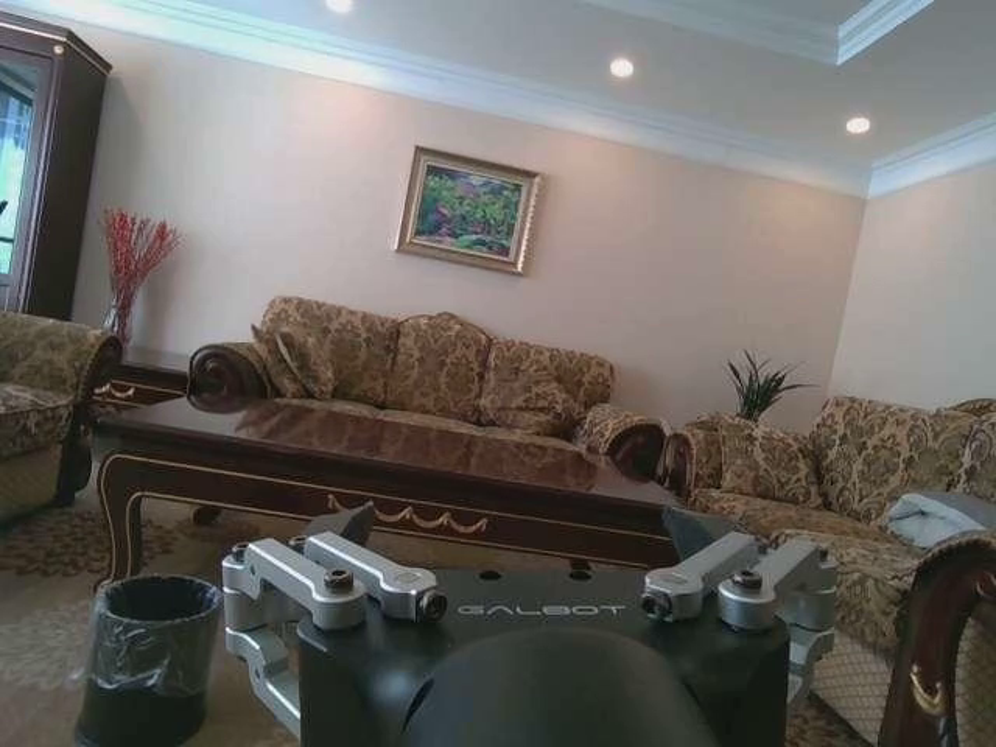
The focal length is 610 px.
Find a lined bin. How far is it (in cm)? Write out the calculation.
Position in the image: (148, 655)
Edges: (90, 654), (208, 672)
Size in pixels = √((208 − 90)² + (672 − 654)²) = 119 px
Physical size ≈ 21.3 cm
Distance from the camera = focal length × physical size ÷ size in pixels = 610 × 21.3 ÷ 119 = 109.2 cm
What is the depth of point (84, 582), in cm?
173.9
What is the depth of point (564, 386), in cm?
352.1
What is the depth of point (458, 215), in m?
3.756
